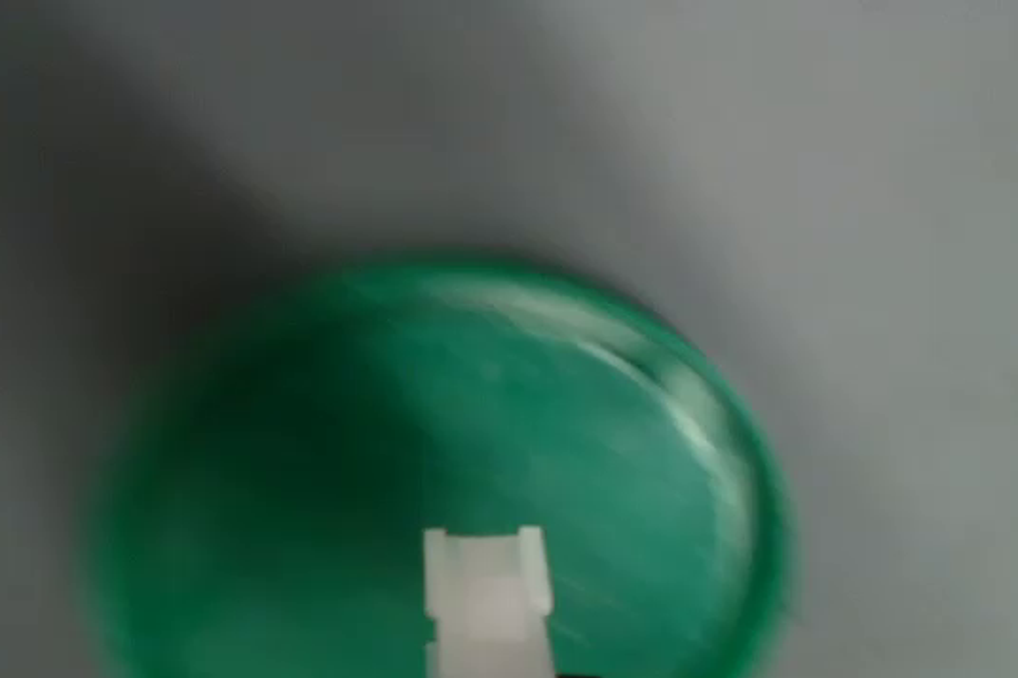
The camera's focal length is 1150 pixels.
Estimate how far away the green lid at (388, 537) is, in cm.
14.2
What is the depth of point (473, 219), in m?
0.123
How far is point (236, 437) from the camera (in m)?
0.136
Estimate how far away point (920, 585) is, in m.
0.145
